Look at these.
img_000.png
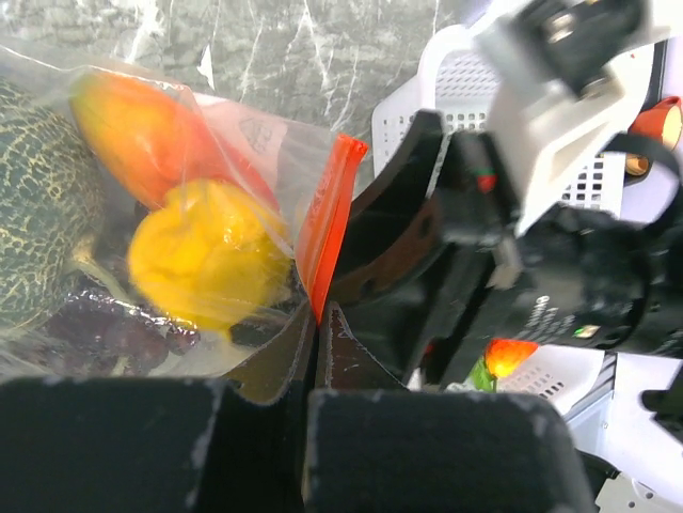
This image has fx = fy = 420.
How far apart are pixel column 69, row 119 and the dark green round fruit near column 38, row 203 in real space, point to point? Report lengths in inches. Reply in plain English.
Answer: Roughly 1.9 inches in a straight line.
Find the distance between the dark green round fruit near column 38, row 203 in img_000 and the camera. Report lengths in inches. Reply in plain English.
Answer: I'd say 8.6 inches.
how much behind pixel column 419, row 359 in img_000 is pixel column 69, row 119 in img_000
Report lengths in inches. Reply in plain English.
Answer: Close to 2.6 inches.
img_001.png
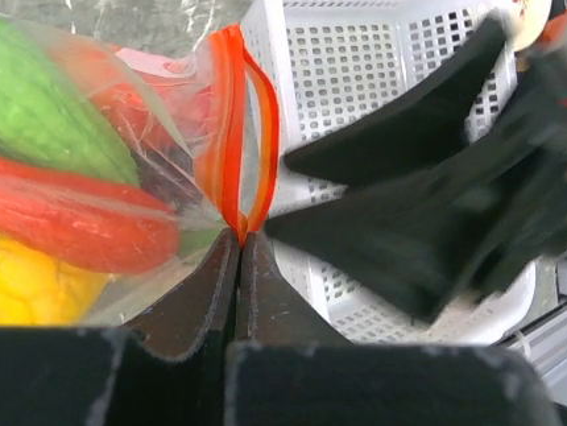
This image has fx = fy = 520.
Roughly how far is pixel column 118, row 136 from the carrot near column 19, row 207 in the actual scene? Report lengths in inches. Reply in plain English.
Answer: roughly 2.2 inches
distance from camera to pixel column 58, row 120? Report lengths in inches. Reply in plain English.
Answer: The depth is 8.8 inches.
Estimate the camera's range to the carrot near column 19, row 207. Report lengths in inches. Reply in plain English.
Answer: Roughly 8.1 inches from the viewpoint.
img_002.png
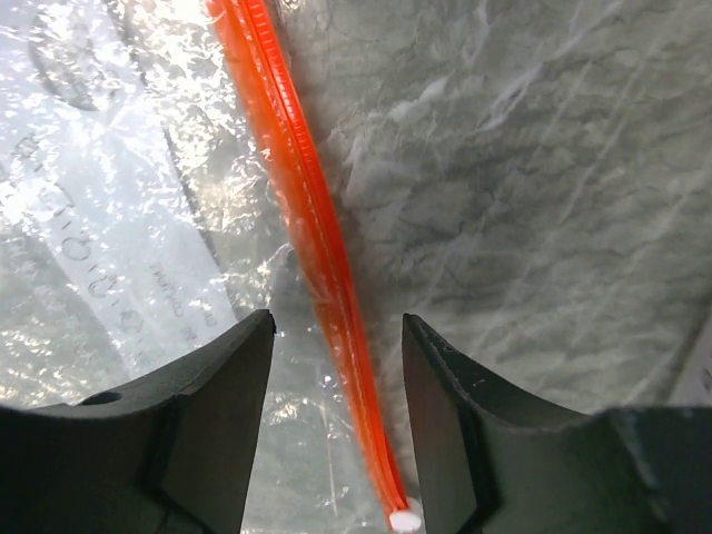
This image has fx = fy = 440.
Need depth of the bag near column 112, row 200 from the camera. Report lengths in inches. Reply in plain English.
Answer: Close to 5.5 inches.
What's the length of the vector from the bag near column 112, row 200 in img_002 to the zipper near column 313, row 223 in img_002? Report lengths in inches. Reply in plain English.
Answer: Somewhere around 2.6 inches.
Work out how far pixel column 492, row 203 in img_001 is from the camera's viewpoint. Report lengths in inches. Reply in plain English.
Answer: The depth is 7.2 inches.
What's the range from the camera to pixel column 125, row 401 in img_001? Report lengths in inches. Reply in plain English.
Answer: Depth: 1.6 inches.
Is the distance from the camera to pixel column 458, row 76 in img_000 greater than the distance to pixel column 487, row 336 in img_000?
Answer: yes
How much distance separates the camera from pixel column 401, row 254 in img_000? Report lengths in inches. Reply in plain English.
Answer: Roughly 5.4 inches.
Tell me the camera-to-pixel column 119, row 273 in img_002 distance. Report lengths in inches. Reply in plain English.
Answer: Approximately 6.1 inches.
